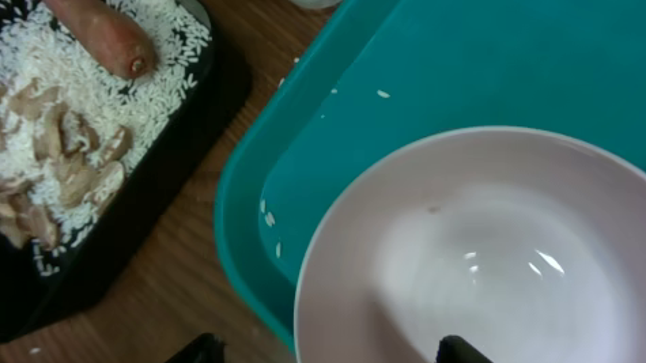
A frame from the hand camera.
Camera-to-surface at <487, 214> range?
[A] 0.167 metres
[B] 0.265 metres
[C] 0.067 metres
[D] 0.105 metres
[A] 0.167 metres
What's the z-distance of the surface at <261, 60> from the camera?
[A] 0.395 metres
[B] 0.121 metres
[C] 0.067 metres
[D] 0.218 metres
[D] 0.218 metres
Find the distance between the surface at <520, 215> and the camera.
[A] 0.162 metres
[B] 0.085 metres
[A] 0.162 metres
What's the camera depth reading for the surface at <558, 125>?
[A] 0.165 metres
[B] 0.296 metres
[A] 0.165 metres
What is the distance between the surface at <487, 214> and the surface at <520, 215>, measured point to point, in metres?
0.012 metres.
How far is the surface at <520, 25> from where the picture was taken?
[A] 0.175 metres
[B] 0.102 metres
[A] 0.175 metres
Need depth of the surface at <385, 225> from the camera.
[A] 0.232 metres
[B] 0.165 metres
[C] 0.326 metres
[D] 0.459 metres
[B] 0.165 metres
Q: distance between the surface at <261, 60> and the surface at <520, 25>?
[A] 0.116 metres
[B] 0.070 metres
[A] 0.116 metres
